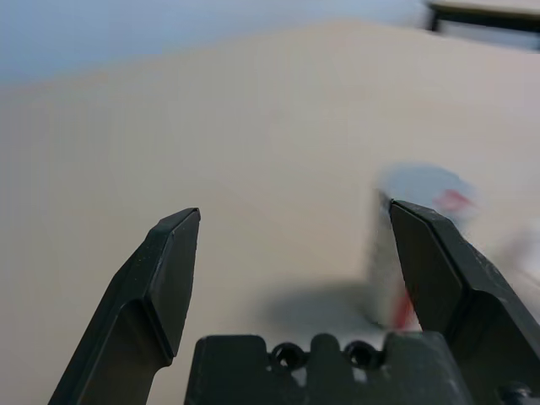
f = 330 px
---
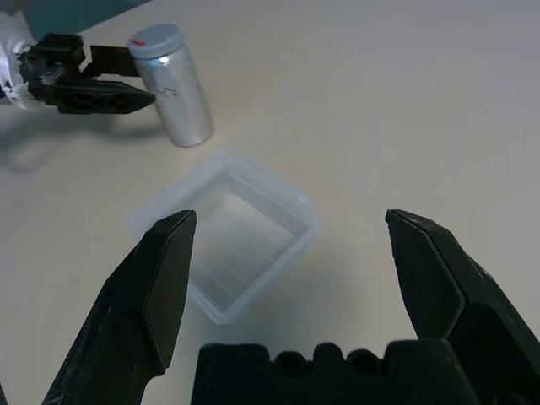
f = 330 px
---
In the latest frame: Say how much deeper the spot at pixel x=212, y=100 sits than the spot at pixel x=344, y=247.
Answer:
17.2cm.
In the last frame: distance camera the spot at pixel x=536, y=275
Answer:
20.5cm.
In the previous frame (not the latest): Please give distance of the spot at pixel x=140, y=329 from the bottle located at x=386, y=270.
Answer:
15.0cm.
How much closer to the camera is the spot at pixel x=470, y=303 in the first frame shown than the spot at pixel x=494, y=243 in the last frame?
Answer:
14.7cm.
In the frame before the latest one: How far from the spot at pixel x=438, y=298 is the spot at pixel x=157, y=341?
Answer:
7.6cm.
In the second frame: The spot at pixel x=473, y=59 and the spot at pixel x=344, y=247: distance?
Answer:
30.1cm.
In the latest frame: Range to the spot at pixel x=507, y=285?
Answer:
20.5cm.
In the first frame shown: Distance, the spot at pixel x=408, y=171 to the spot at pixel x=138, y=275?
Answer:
15.8cm.
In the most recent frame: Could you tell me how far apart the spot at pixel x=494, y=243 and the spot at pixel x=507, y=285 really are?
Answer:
3.2cm.
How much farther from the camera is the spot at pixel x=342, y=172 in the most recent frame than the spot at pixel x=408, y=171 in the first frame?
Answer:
10.7cm.
